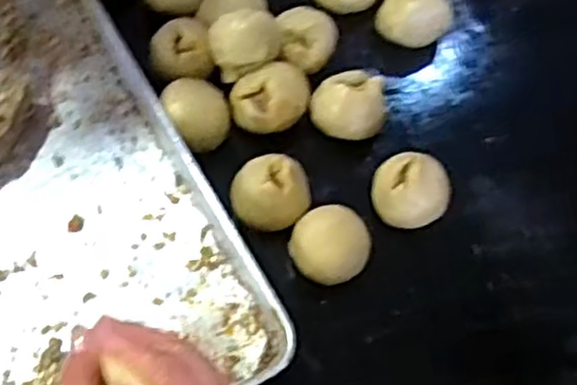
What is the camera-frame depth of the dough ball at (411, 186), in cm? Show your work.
Opposite edges: (370, 190), (451, 190)
Actual size parallel to the image plane ≈ 7.9 cm
Size in the image = 451 - 370 = 81 px
Focal length ≈ 710 px
Distance from the camera = focal length · actual size / size in the image = 710 · 7.9 / 81 = 69.2 cm
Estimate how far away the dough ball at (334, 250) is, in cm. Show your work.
Opposite edges: (287, 245), (371, 245)
Actual size parallel to the image plane ≈ 8.0 cm
Size in the image = 371 - 287 = 84 px
Distance from the camera = focal length · actual size / size in the image = 710 · 8.0 / 84 = 67.6 cm
